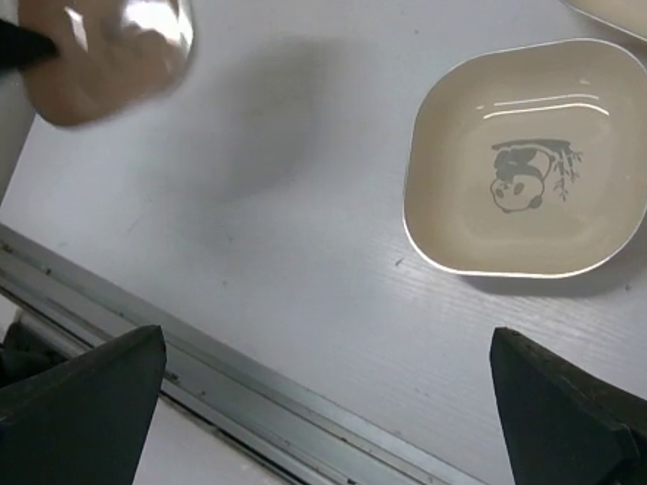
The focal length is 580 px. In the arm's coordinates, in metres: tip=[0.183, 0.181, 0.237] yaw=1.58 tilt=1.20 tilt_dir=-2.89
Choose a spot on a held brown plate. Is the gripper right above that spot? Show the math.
Held brown plate: pixel (107, 16)
Spot straight below the gripper: (543, 385)
Offset right in the picture: about -0.241 m
Offset up in the picture: about 0.253 m
Picture right, in the arm's axes = (cos(yaw), sin(yaw)) = (cos(1.58), sin(1.58)) = (-0.009, 1.000)
Picture up, in the arm's axes = (-sin(yaw), cos(yaw)) = (-1.000, -0.009)
Move = offset right * picture right + offset up * picture up = -0.241 * (-0.009, 1.000) + 0.253 * (-1.000, -0.009) = (-0.251, -0.243) m
Goal = tip + move = (0.183, 0.181) + (-0.251, -0.243) = (-0.068, -0.062) m
Length of the move = sqrt((-0.251)^2 + (-0.243)^2) = 0.349 m
Lined up (within 0.02 m)? 0.349 >= 0.02, so no
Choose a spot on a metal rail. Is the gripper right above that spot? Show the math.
Metal rail: pixel (275, 412)
Spot straight below the gripper: (543, 385)
Offset right in the picture: about -0.198 m
Offset up in the picture: about -0.014 m
Picture right, in the arm's axes = (cos(yaw), sin(yaw)) = (cos(1.58), sin(1.58)) = (-0.009, 1.000)
Picture up, in the arm's axes = (-sin(yaw), cos(yaw)) = (-1.000, -0.009)
Move = offset right * picture right + offset up * picture up = -0.198 * (-0.009, 1.000) + (-0.014) * (-1.000, -0.009) = (0.016, -0.198) m
Goal = tip + move = (0.183, 0.181) + (0.016, -0.198) = (0.199, -0.017) m
Length of the move = sqrt(0.016^2 + (-0.198)^2) = 0.199 m
Lined up (within 0.02 m)? 0.199 >= 0.02, so no
